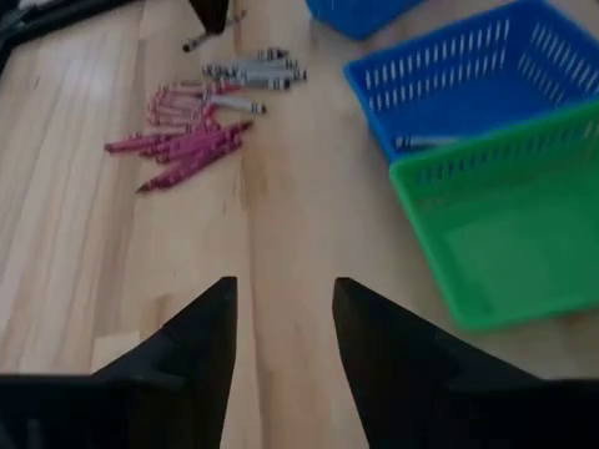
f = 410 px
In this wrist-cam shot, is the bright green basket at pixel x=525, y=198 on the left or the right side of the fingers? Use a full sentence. With the gripper as reference, the bright green basket at pixel x=525, y=198 sits to the right.
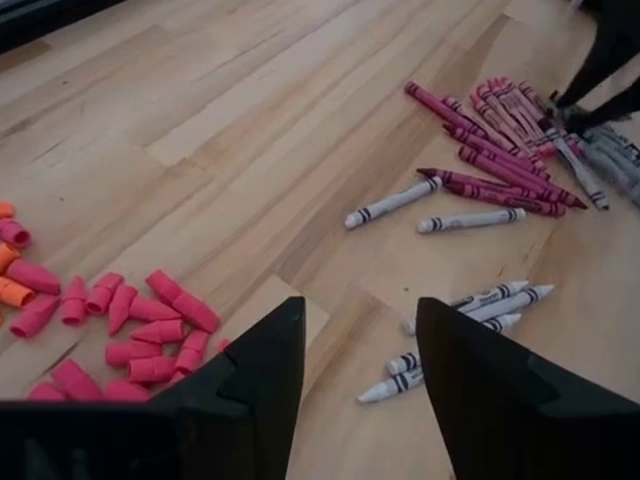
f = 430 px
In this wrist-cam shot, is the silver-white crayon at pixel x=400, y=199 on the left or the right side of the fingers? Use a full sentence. With the gripper as reference, the silver-white crayon at pixel x=400, y=199 sits to the right.
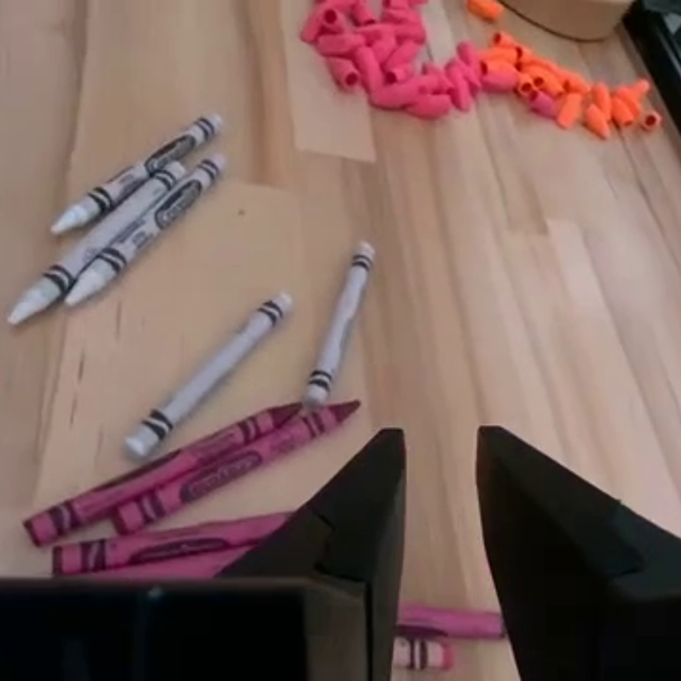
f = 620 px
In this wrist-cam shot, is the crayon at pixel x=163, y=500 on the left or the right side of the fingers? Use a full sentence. With the gripper as reference, the crayon at pixel x=163, y=500 sits to the left.
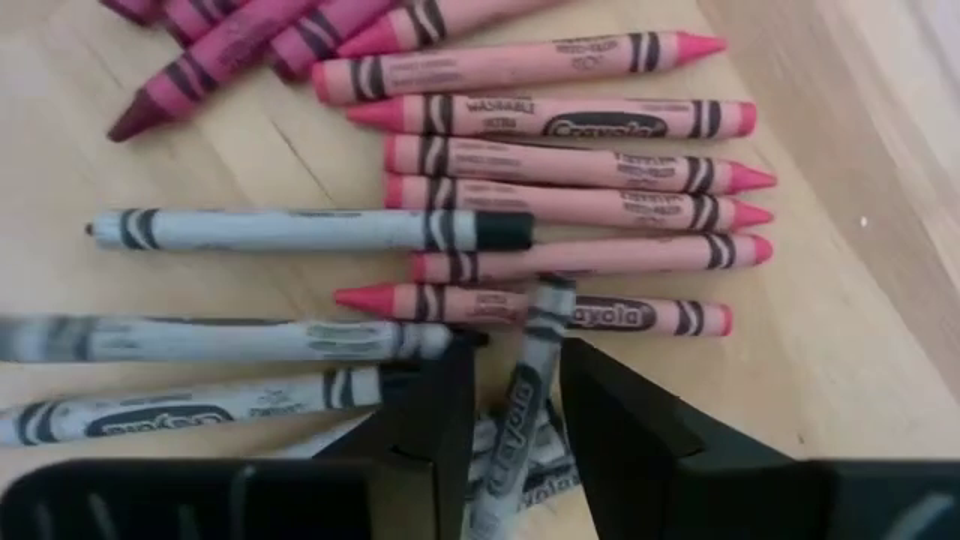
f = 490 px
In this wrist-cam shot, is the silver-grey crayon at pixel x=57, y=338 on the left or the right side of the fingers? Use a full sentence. With the gripper as reference, the silver-grey crayon at pixel x=57, y=338 sits to the left.
